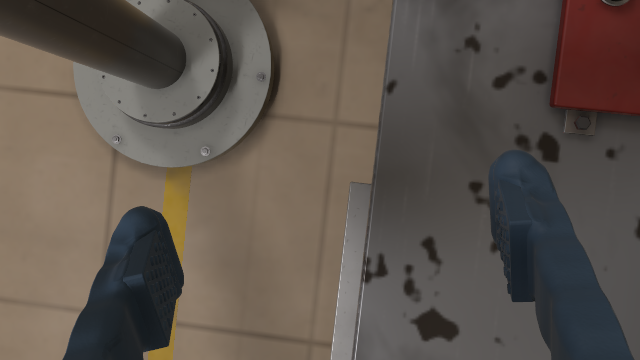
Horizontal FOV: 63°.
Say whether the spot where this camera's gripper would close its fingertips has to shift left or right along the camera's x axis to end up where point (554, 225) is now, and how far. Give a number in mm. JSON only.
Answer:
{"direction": "right", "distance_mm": 55}

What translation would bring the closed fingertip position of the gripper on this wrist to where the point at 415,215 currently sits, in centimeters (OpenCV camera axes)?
(8.9, 2.0, 33.2)

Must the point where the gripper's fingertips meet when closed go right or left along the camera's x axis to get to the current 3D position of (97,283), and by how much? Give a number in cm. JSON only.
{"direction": "left", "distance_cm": 6.3}

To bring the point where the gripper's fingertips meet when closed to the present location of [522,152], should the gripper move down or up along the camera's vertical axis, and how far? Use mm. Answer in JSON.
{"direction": "up", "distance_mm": 23}

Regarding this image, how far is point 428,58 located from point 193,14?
93.5 centimetres

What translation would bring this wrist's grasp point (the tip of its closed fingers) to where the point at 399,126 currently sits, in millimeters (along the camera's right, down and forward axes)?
(73, -66, 330)

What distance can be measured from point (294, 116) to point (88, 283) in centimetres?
74.5

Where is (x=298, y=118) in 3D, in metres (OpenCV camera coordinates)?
(-0.058, -0.165, 1.417)

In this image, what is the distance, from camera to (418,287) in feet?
1.672

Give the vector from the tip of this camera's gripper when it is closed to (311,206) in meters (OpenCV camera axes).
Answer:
(-0.026, 0.057, 1.246)

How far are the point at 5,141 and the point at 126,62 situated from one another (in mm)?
689

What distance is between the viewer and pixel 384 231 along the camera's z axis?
0.511 metres

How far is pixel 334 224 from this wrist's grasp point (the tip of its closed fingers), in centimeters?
124.7

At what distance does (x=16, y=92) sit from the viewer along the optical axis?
1.480m

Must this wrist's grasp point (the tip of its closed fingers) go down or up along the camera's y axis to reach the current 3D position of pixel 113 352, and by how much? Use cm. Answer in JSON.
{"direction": "down", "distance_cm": 2.5}

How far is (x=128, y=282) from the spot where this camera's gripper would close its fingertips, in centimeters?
6.6

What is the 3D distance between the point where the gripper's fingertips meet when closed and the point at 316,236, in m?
1.255

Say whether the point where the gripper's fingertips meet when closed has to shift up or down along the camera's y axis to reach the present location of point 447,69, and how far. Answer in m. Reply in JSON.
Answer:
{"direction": "up", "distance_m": 0.120}

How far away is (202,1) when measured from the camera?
1382 millimetres

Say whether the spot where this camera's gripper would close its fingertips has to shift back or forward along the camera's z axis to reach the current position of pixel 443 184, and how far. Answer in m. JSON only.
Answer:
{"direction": "forward", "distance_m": 0.329}
